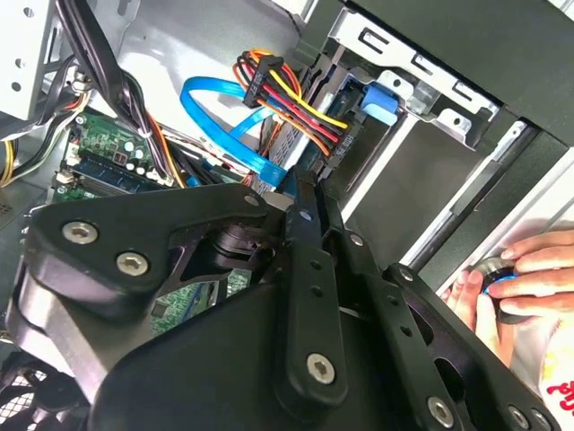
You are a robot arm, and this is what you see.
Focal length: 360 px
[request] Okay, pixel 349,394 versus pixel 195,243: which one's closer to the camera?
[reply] Pixel 349,394
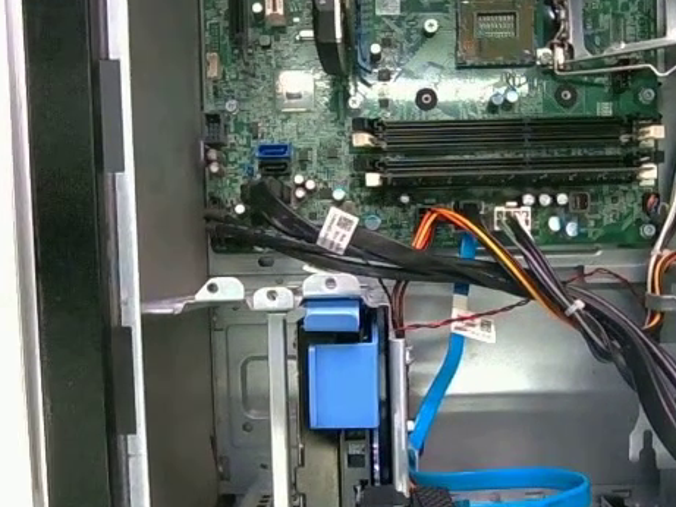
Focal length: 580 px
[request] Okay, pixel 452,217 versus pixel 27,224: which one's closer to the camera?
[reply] Pixel 452,217
